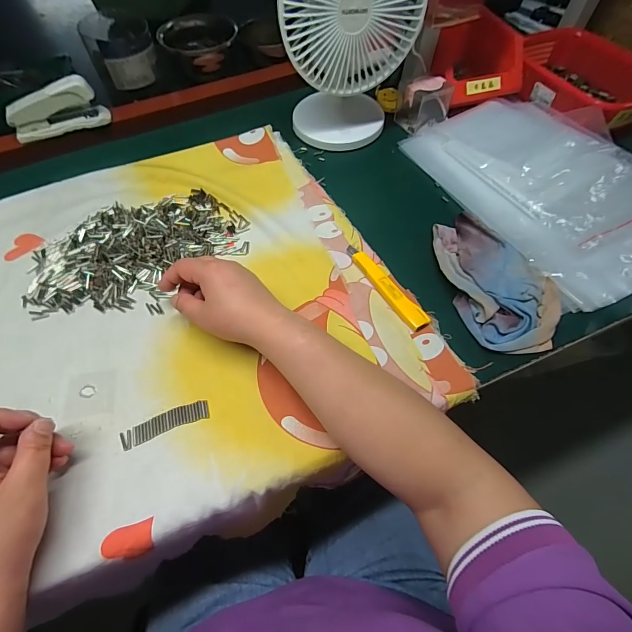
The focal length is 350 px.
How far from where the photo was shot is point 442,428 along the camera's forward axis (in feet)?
0.84

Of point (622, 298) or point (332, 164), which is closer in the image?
point (622, 298)

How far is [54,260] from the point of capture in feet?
1.34

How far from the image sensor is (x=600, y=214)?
410mm

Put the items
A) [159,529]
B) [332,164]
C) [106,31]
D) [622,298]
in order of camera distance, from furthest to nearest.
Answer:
[106,31]
[332,164]
[622,298]
[159,529]

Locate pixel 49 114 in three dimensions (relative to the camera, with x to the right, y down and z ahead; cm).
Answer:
(-36.3, -27.2, 48.5)

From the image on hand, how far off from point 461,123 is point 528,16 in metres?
0.44

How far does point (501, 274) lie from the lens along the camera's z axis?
38.3cm

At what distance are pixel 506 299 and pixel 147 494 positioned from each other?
38.1 centimetres

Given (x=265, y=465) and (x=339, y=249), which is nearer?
(x=265, y=465)

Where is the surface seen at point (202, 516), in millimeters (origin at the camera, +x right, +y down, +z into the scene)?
(-92, 163, 273)

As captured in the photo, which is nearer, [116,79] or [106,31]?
[116,79]

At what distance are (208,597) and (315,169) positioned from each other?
569mm

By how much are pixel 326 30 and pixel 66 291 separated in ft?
1.36

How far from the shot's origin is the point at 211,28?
1.973 ft

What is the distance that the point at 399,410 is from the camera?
26.1 centimetres

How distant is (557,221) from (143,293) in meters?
0.47

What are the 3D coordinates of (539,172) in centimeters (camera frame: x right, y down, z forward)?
(26.5, -16.9, 43.4)

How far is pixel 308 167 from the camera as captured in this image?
501mm

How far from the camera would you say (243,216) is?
451 millimetres

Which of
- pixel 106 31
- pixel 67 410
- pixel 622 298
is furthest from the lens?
pixel 106 31

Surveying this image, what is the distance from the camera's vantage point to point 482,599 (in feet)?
0.66

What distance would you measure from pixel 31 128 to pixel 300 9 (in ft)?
1.28
